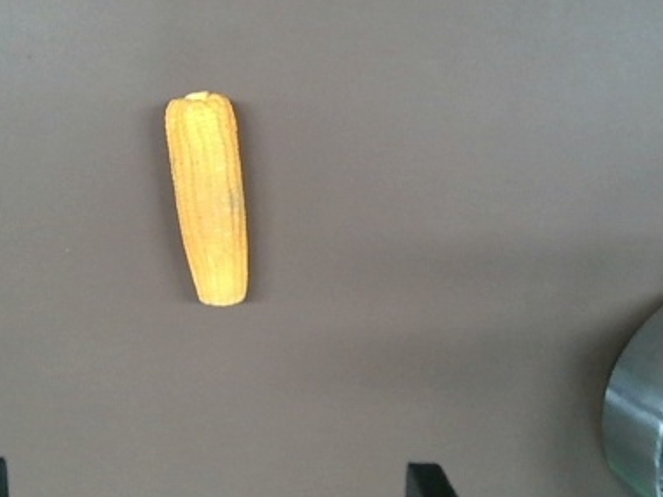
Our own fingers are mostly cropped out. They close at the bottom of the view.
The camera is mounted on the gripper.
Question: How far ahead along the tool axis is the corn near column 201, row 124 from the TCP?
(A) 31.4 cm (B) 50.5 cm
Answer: A

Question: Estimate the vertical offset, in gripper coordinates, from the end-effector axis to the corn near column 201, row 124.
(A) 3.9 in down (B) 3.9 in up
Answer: B

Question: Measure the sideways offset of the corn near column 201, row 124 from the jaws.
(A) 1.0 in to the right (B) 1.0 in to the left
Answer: B

